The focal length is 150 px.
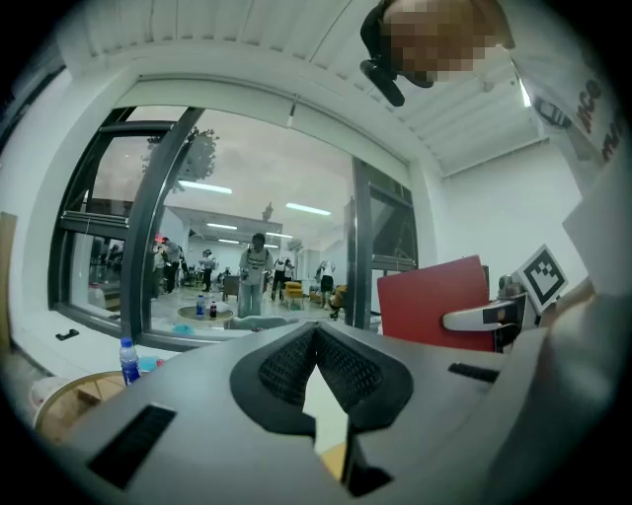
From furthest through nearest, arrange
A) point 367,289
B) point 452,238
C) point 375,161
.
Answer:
point 452,238 → point 375,161 → point 367,289

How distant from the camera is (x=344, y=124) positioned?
1.441 metres

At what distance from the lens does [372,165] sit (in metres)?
1.526

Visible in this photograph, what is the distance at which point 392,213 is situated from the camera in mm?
1726

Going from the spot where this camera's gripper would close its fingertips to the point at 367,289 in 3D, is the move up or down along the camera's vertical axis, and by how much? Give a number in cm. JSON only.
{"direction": "down", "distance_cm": 30.2}

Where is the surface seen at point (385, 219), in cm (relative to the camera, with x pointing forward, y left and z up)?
(165.2, -83.8, 36.7)

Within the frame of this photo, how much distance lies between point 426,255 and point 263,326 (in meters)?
2.113

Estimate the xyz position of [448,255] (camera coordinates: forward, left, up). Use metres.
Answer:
(1.795, -2.002, -0.083)

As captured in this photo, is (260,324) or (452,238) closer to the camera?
(260,324)

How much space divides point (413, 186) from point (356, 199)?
1.206 metres

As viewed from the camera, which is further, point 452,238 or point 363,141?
point 452,238

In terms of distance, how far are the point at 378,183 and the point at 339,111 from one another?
0.975m

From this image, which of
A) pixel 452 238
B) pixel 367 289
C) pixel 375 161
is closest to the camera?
pixel 367 289

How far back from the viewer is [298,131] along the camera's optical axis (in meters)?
1.167

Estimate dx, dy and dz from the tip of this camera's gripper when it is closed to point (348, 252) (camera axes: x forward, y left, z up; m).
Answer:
(1.378, -0.331, 0.027)

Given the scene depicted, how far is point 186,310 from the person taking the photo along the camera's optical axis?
1310 millimetres

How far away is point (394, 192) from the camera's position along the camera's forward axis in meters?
1.736

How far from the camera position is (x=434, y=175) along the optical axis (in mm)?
2010

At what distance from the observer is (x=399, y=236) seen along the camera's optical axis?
1739 mm

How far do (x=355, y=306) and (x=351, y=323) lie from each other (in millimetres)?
181

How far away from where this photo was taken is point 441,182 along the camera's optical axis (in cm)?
217.1

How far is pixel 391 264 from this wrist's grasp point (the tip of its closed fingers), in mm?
1673

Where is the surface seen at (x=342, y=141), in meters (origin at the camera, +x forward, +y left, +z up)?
(1.364, -0.292, 1.153)

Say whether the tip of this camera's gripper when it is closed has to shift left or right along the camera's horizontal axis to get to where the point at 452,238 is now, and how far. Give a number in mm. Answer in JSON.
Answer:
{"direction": "right", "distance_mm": 2311}

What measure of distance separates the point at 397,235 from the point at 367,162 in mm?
942

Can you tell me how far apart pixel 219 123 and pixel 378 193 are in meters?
1.862
